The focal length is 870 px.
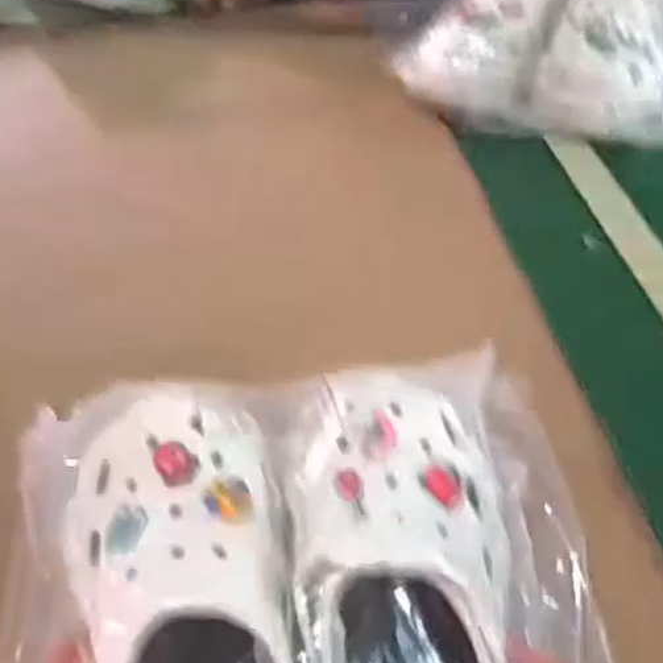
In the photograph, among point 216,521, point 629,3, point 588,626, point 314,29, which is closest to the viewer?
point 216,521

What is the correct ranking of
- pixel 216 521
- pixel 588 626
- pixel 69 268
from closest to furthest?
pixel 216 521 < pixel 588 626 < pixel 69 268

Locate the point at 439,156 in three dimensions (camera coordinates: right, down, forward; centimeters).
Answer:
(10.7, -17.5, 87.0)

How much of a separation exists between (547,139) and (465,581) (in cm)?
59.0

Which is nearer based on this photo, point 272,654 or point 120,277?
point 272,654

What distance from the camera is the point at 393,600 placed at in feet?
1.357

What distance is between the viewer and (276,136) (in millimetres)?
908

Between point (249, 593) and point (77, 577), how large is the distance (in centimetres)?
10.1

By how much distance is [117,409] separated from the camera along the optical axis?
1.651 feet

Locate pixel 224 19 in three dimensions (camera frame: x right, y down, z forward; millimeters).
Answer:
(-152, -445, 1221)

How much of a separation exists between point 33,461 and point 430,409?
232mm

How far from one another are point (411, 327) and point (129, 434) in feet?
1.183

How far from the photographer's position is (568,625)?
0.528m

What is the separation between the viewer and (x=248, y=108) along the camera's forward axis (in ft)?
3.086

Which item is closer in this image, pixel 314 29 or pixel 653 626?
pixel 653 626

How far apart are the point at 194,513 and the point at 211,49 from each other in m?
0.847

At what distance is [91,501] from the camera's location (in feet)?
1.597

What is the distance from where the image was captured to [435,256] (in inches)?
32.25

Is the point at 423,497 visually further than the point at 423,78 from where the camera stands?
No

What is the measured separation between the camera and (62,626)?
44.8 cm

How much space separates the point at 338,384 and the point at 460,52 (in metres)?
0.543

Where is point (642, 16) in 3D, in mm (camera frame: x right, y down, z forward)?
(325, -330, 924)

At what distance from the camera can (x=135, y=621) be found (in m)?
0.418
